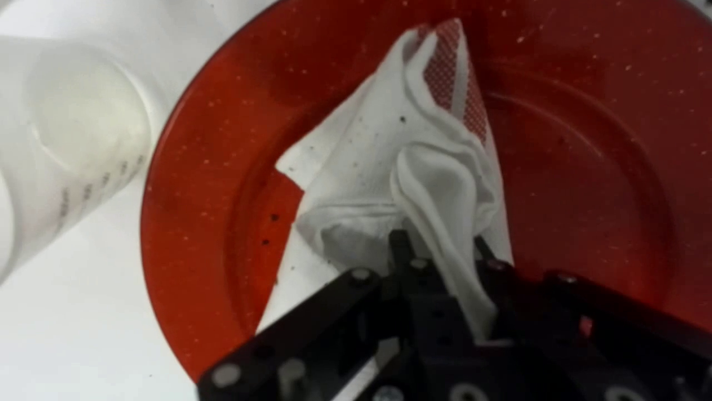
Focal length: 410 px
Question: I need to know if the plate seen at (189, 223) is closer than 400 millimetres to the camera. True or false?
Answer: True.

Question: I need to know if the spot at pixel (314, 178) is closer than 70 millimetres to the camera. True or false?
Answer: False.

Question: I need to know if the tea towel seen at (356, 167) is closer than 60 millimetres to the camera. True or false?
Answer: False.

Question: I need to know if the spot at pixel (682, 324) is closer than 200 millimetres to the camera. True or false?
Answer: True.

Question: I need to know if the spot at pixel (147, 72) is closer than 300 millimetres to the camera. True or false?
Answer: True.

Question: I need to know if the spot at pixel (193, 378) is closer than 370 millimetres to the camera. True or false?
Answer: True.

